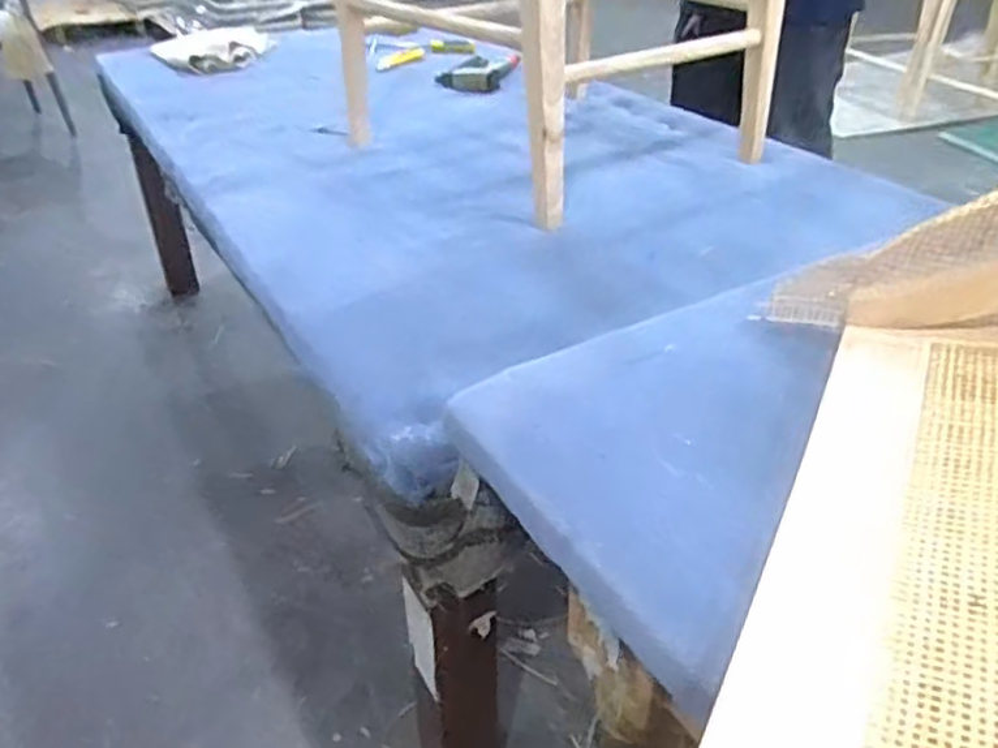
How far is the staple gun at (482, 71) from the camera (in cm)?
168.7
